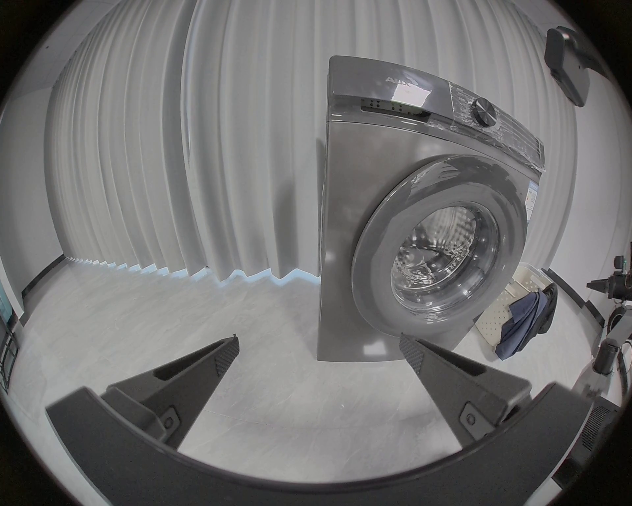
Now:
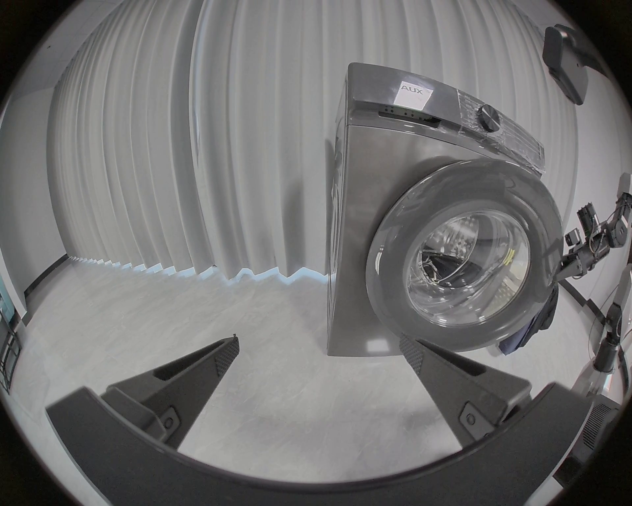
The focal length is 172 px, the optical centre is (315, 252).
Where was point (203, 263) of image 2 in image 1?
[196, 264]
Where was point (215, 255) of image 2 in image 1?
[207, 256]
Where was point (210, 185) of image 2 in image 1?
[201, 186]
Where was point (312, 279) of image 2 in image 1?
[304, 280]
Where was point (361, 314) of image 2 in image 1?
[349, 320]
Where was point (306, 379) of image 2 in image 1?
[295, 383]
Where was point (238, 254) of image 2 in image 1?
[230, 255]
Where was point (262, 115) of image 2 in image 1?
[252, 114]
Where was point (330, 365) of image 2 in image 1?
[320, 370]
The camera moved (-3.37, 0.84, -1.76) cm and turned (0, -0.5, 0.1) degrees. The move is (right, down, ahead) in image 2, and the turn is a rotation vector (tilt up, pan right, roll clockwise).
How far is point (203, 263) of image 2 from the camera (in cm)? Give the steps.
In image 1: (196, 264)
Lens distortion: too large to triangulate
Depth by eye ≈ 100.9 cm
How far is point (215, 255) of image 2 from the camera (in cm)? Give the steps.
In image 1: (207, 256)
Lens distortion: too large to triangulate
Depth by eye ≈ 98.6 cm
